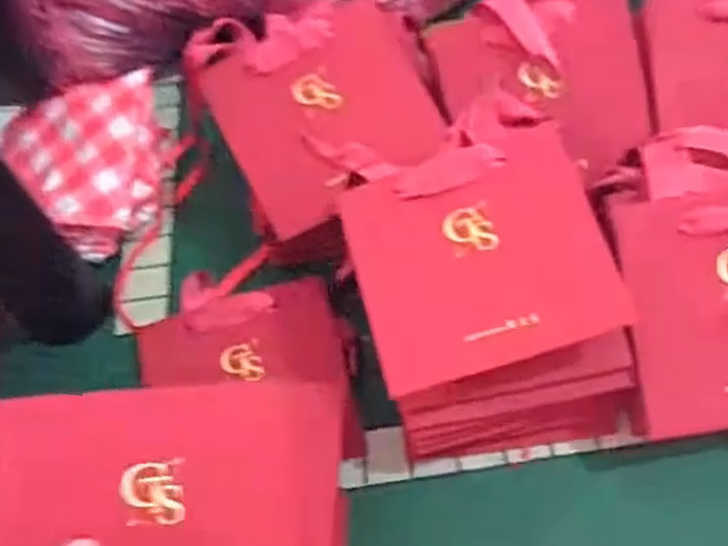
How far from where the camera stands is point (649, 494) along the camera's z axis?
46.1 centimetres

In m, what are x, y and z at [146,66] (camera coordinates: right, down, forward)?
(-0.179, -0.170, 0.683)

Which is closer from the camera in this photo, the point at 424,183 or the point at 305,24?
the point at 424,183

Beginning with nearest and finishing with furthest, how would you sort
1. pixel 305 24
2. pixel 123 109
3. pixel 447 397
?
pixel 447 397, pixel 305 24, pixel 123 109

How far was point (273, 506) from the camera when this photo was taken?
15.22 inches

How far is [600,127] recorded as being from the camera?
548 mm

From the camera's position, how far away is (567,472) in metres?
0.472

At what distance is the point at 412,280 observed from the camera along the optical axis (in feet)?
1.432

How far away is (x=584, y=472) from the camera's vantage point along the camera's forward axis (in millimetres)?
470

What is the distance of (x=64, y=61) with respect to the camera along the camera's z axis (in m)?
0.690

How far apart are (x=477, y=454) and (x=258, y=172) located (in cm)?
24.2

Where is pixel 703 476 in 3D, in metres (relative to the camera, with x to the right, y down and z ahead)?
(0.218, 0.131, 0.455)

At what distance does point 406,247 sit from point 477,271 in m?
0.044

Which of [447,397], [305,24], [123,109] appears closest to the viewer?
[447,397]

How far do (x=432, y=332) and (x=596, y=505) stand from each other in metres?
0.168

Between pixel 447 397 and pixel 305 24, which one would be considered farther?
pixel 305 24

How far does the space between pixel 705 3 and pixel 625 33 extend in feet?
0.183

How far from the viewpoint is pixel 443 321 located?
0.419m

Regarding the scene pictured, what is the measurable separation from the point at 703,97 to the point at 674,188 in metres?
0.127

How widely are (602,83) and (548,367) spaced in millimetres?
221

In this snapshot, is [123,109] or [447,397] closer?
[447,397]

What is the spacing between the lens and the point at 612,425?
0.482 meters

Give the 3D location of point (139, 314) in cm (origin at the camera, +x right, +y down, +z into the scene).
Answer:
(-16.7, 3.5, 59.1)
